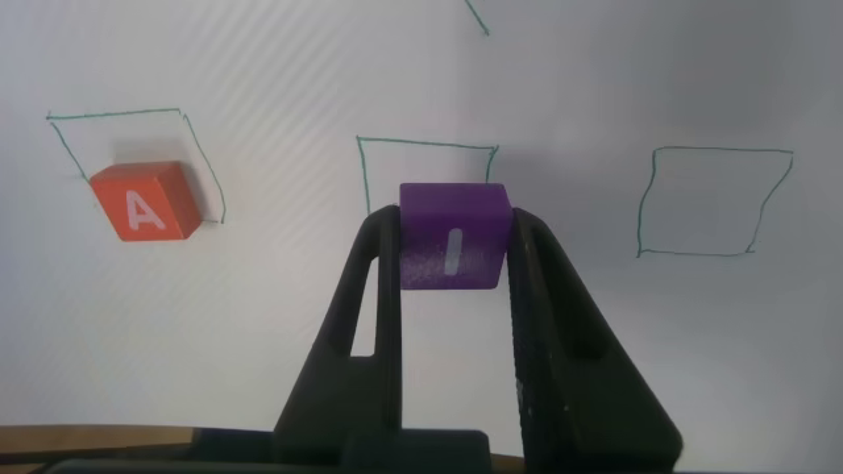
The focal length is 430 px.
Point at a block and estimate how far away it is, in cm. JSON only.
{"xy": [455, 212], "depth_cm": 11.5}
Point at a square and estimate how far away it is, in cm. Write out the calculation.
Pixel: (713, 186)
Edges: (642, 200), (767, 204)
Apparent size = sqrt((767 - 642)**2 + (204 - 200)**2) = 125 px
Real size ~ 4.8 cm
Depth = focal length * real size / apparent size = 430 * 4.8 / 125 = 16.5 cm
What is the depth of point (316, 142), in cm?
16.5
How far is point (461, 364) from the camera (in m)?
0.23
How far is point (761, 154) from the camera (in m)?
0.16
